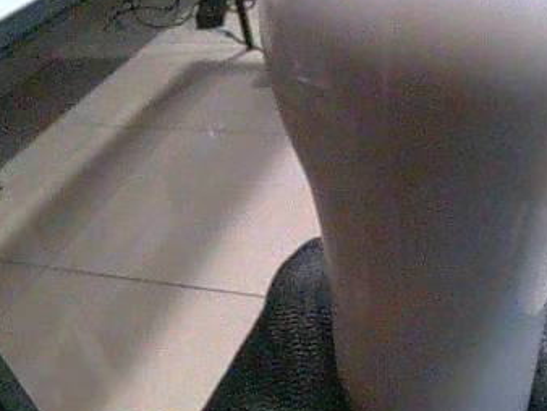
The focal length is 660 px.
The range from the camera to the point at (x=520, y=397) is 5.8 centimeters.
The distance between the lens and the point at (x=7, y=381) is 53.9 centimeters.
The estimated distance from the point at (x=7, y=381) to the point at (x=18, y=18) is 27.6 centimeters.
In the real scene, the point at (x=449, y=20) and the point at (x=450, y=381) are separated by 3.1 centimeters, point to point.
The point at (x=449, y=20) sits 5.7 centimeters from the camera.
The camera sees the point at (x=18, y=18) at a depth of 44.6 centimeters.
